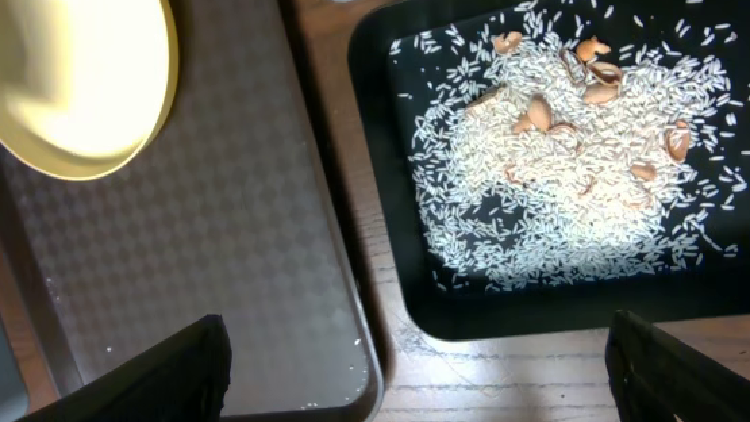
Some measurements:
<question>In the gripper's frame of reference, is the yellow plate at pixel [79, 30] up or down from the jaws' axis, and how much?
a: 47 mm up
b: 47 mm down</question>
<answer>a: 47 mm up</answer>
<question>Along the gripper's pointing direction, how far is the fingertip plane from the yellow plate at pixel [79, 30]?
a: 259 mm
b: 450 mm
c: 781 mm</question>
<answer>a: 259 mm</answer>
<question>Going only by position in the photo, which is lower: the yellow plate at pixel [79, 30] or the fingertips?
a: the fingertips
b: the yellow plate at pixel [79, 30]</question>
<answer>a: the fingertips</answer>
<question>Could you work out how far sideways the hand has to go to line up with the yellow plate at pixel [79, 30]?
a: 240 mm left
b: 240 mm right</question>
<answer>a: 240 mm left</answer>
